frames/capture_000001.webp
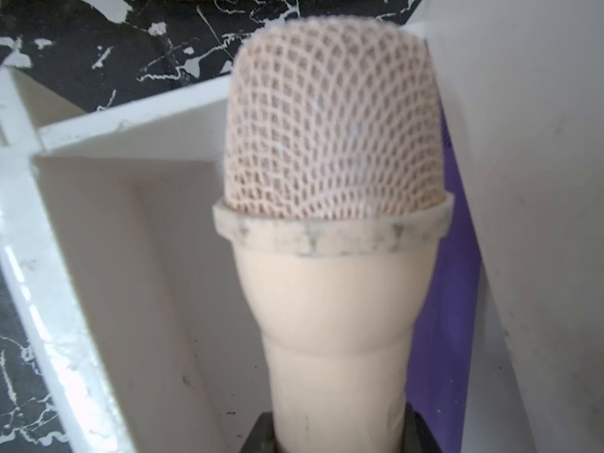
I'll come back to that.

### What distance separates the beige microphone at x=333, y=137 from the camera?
6 cm

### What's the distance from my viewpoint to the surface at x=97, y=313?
10 cm

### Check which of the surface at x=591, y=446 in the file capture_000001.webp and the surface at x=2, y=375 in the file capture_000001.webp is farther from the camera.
the surface at x=2, y=375 in the file capture_000001.webp

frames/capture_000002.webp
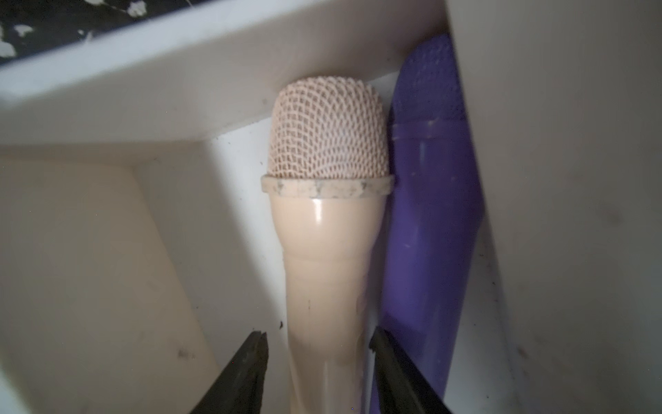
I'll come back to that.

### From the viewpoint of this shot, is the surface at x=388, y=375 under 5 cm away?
no

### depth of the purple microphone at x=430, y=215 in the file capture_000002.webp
8 cm

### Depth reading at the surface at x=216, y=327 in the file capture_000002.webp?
13 cm

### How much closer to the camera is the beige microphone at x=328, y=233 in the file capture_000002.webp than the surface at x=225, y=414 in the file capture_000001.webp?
10 cm

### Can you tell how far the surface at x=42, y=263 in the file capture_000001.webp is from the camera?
9 cm

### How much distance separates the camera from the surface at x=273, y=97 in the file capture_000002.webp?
9 cm

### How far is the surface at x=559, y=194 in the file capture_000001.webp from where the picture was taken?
7 cm

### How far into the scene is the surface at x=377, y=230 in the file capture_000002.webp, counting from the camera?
8 cm

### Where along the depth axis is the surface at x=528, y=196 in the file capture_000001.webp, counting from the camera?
8 cm

